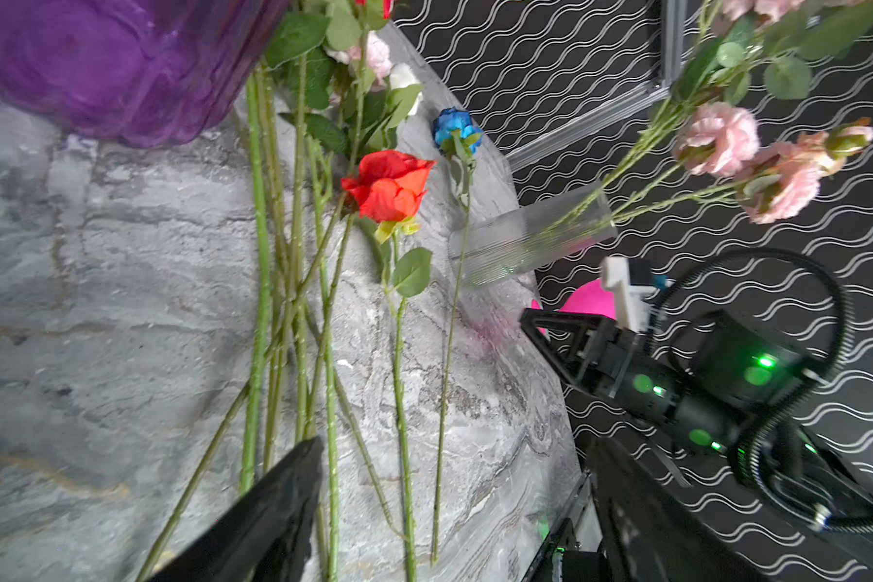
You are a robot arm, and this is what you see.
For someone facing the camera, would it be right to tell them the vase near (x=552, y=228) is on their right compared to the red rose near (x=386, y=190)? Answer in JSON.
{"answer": "no"}
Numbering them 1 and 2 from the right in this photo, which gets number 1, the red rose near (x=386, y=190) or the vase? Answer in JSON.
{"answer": "the vase"}
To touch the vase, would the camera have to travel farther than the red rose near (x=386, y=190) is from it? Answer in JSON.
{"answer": "yes"}
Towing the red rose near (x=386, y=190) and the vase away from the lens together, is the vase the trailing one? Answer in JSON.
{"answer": "no"}
